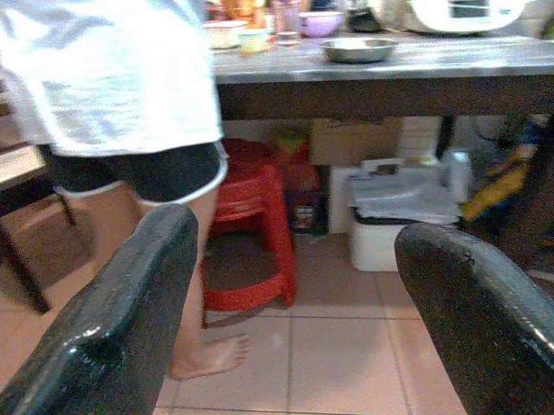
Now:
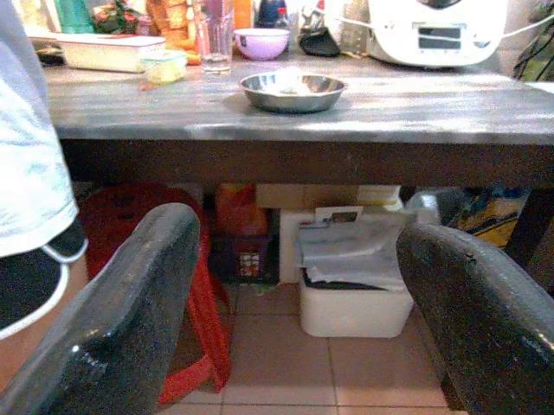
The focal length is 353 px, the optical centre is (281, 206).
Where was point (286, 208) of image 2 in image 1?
[336, 165]
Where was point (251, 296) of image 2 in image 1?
[306, 242]
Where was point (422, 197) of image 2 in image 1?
[455, 154]
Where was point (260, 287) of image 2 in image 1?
[313, 236]
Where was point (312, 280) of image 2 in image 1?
[364, 216]
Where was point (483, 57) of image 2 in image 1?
[506, 22]
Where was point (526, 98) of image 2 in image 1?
[540, 48]
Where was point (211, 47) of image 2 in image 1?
[284, 25]
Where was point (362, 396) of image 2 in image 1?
[406, 312]
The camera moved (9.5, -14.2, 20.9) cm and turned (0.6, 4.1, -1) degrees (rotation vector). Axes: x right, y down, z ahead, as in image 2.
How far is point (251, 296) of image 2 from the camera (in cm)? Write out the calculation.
In image 1: (306, 242)
Lens distortion: small
Corrected for the turn = (306, 242) rotated by (-0.6, -4.1, 1) degrees = (280, 246)
Disparity in y = 246 - 296 = -50 px
Pixels from centre = 246 - 206 = 40 px
Depth = (focal length × move down - pixels from centre × move ahead) / disparity = (353 × (-14.2) - 40 × 20.9) / (-50) = (-5012.6 - 836) / (-50) = -5848.6 / (-50) = 117.0 cm
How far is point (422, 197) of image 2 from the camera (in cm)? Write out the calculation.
In image 1: (455, 154)
Lens distortion: small
Corrected for the turn = (455, 154) rotated by (-0.6, -4.1, 1) degrees = (425, 162)
Disparity in y = 162 - 197 = -35 px
Pixels from centre = 162 - 206 = -44 px
Depth = (focal length × move down - pixels from centre × move ahead) / disparity = (353 × (-14.2) - (-44) × 20.9) / (-35) = (-5012.6 - (-919.6)) / (-35) = -4093 / (-35) = 116.9 cm
